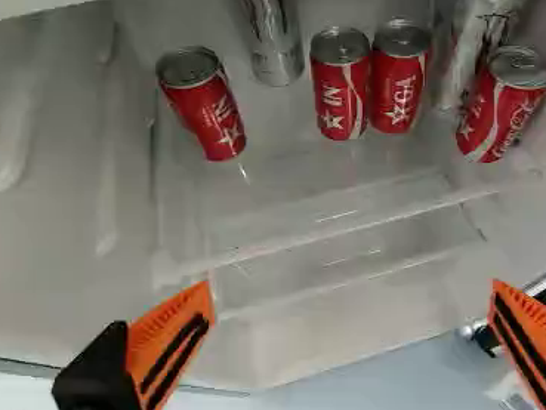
the spot at pixel (530, 329) observed depth (centimetres):
12.1
the spot at pixel (429, 3) camera distance (centimetres):
43.5
the spot at pixel (540, 287) distance from viewpoint (centimetres):
37.8
depth to the spot at pixel (8, 202) (centimetres):
21.4
estimated depth of the spot at pixel (215, 388) (centimetres):
46.4
the spot at pixel (116, 350) or the spot at pixel (351, 326) in front:
spot at pixel (116, 350)
